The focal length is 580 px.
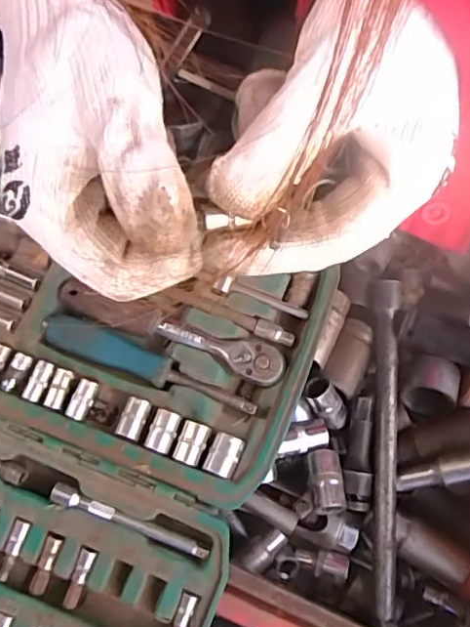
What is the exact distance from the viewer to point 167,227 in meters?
0.178

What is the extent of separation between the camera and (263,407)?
0.367m

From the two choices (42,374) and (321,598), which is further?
(321,598)

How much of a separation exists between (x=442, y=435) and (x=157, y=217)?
30.3 centimetres

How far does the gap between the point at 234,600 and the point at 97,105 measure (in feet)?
1.008

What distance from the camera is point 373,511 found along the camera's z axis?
392 millimetres

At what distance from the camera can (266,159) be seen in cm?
19.9

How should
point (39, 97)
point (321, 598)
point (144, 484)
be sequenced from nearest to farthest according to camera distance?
1. point (39, 97)
2. point (144, 484)
3. point (321, 598)

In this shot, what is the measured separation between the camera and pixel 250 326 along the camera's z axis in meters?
0.380

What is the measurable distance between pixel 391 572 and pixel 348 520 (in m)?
0.043

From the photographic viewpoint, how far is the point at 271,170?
198 millimetres

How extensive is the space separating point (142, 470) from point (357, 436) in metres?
0.153

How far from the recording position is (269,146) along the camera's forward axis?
0.653 ft

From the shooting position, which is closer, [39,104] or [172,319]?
[39,104]

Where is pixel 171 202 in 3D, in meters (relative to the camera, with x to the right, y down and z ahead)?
(-0.019, -0.034, 0.179)

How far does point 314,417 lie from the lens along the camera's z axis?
16.18 inches

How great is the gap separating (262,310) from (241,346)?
1.14 inches

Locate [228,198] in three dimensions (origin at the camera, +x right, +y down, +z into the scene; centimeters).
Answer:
(-0.2, -3.9, 20.0)

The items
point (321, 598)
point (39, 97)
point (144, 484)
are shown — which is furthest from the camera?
point (321, 598)

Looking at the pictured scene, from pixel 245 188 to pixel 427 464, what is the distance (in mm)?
276

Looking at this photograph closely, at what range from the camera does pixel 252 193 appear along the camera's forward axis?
0.197m

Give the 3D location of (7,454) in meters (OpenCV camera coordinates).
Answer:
(-0.138, 0.086, 0.357)

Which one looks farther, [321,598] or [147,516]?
[321,598]
